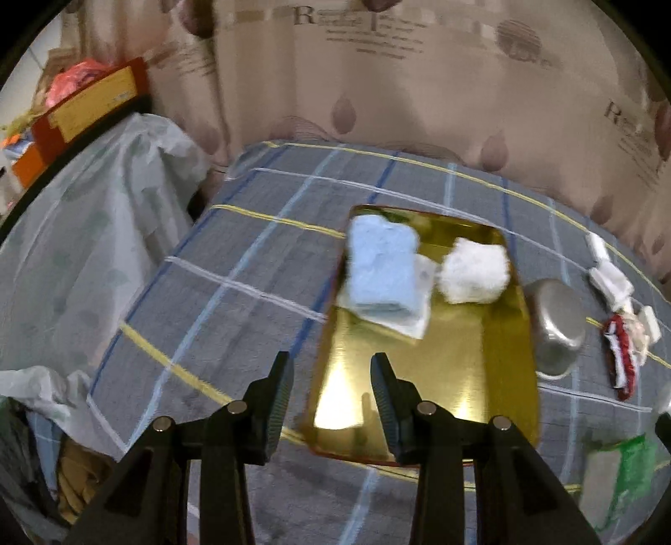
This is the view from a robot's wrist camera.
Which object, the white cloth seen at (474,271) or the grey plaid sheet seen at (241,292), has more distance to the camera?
grey plaid sheet

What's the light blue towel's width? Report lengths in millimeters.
59

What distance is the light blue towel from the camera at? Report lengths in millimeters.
232

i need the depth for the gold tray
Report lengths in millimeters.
207

